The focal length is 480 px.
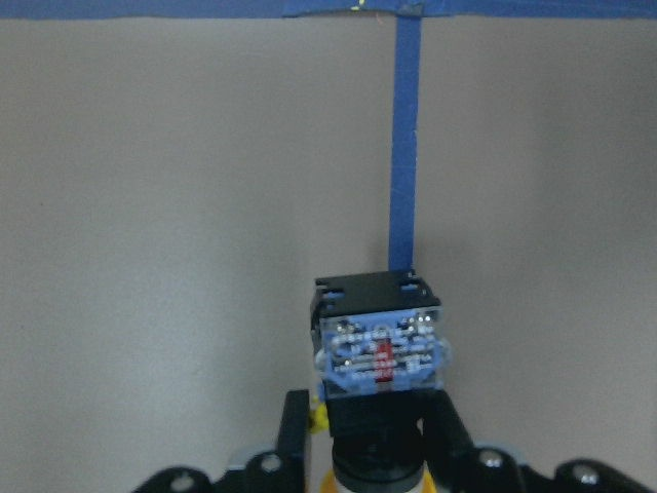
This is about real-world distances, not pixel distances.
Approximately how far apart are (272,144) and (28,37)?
0.365 ft

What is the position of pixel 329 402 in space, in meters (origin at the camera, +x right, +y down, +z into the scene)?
(0.000, 0.042, 0.129)

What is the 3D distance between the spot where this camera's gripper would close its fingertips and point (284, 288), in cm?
6.2

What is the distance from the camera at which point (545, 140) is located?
18.9cm

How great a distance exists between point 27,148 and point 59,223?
0.03 meters

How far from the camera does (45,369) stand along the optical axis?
200mm

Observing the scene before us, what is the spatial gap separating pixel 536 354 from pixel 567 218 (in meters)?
0.06

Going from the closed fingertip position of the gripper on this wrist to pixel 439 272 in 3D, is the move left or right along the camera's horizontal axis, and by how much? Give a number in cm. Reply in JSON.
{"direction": "right", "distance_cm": 3.2}

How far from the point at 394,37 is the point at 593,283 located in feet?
0.41

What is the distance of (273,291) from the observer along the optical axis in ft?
0.64

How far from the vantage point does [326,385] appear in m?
0.13

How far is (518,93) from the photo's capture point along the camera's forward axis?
18.9cm

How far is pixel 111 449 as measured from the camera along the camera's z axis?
20.0 centimetres

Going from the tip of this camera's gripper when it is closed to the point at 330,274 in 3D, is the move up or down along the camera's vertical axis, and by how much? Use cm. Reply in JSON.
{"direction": "up", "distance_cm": 4.7}

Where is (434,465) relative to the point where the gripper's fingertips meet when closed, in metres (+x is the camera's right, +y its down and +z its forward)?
(0.018, 0.005, -0.022)

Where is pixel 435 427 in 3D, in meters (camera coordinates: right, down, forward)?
(0.030, 0.051, 0.135)

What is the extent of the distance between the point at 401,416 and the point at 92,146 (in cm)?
16.1

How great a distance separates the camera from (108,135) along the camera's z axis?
0.20 metres

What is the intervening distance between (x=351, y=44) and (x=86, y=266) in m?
0.14

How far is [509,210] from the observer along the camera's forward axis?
190 mm

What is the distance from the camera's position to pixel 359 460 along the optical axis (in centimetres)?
13.5

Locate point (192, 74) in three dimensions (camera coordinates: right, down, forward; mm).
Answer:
(-56, -71, 194)
